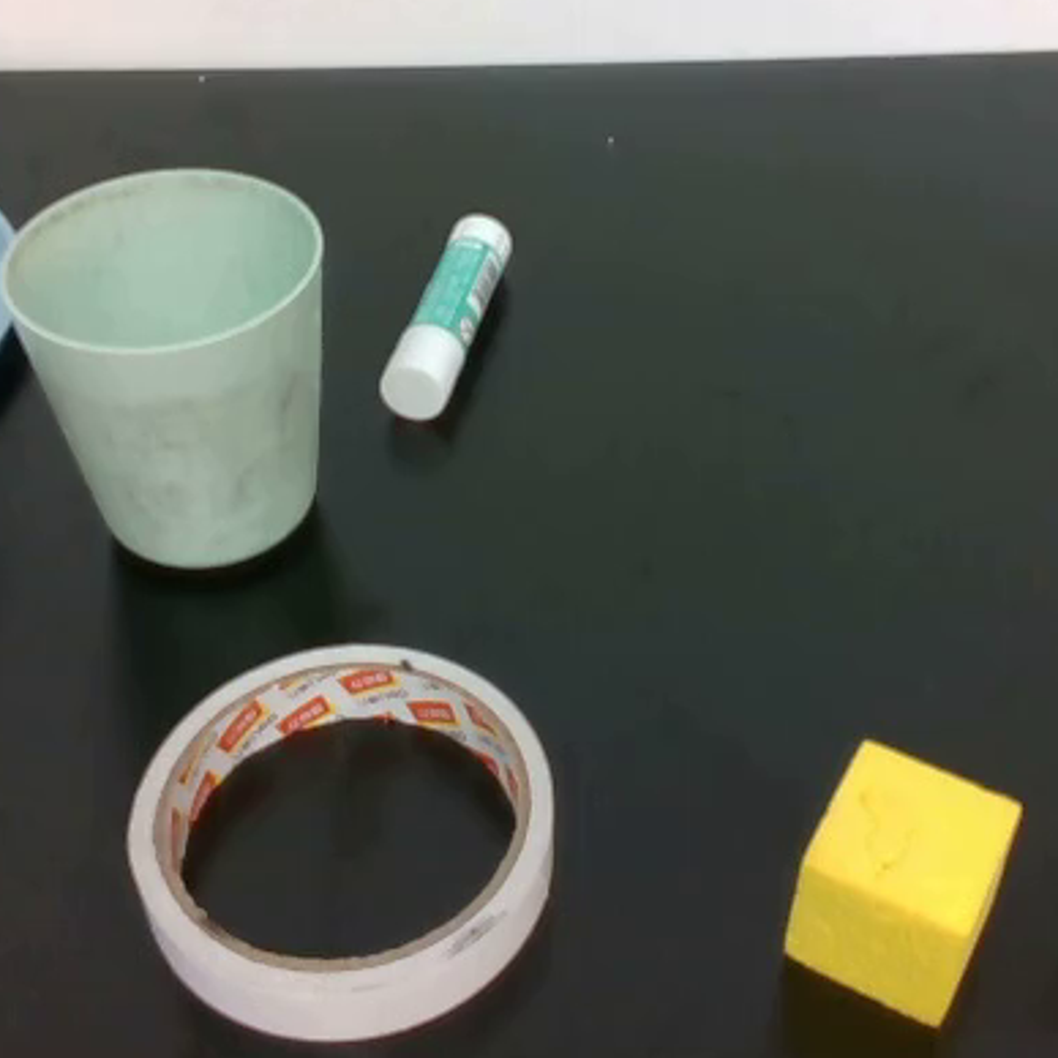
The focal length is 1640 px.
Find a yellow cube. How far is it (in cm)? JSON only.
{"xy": [903, 879], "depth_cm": 33.5}
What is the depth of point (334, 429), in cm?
49.7
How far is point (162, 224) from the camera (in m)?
0.450
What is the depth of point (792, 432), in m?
0.495
